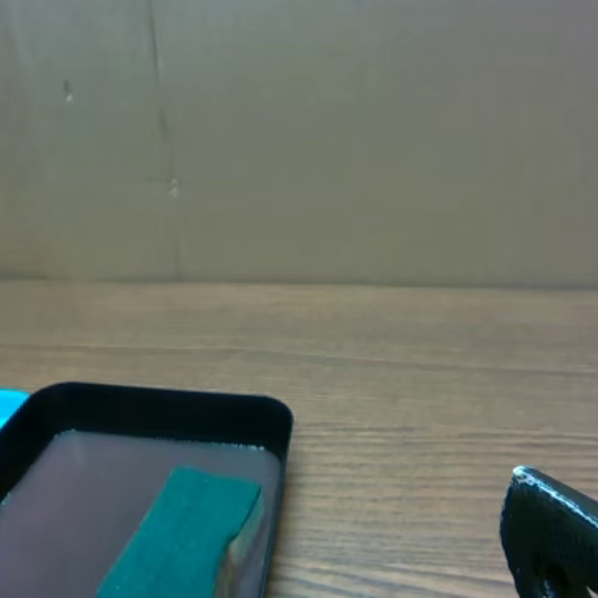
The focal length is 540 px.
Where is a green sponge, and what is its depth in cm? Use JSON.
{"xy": [188, 547], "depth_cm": 27.0}
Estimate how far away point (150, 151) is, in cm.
59.4
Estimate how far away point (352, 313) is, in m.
0.565
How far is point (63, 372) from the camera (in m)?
0.487
